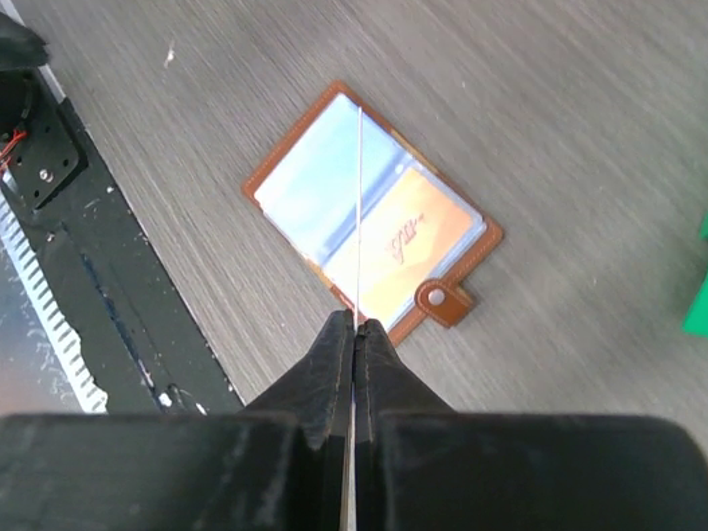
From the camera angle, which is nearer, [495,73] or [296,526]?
[296,526]

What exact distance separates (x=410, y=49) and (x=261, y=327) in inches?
8.42

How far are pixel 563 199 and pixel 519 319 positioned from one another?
0.074 meters

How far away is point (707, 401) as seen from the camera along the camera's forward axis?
26.8 centimetres

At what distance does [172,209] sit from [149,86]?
10.6cm

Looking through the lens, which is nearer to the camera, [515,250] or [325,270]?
[515,250]

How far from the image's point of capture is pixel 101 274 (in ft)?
1.402

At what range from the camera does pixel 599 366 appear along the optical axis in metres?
0.289

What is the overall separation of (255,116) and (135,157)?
4.51 inches

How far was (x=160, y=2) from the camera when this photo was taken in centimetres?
42.9

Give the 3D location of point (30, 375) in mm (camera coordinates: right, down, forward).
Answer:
(-273, 93, 446)

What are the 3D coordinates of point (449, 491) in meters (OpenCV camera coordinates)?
(0.006, 0.014, 0.032)

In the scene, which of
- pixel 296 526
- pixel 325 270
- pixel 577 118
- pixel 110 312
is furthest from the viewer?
pixel 110 312

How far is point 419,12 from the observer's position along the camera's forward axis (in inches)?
13.57

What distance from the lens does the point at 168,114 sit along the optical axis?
0.416m

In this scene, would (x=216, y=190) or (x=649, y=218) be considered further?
(x=216, y=190)

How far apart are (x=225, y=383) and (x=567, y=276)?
0.793 feet

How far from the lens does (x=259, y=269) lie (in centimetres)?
37.5

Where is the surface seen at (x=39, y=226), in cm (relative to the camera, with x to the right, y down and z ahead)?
(-27.0, -3.3, 45.3)

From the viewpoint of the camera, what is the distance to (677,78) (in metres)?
0.285

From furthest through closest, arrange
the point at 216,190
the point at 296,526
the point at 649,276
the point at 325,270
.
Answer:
the point at 216,190, the point at 325,270, the point at 649,276, the point at 296,526

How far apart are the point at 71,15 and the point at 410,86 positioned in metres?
0.330

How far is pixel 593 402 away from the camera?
0.289 m
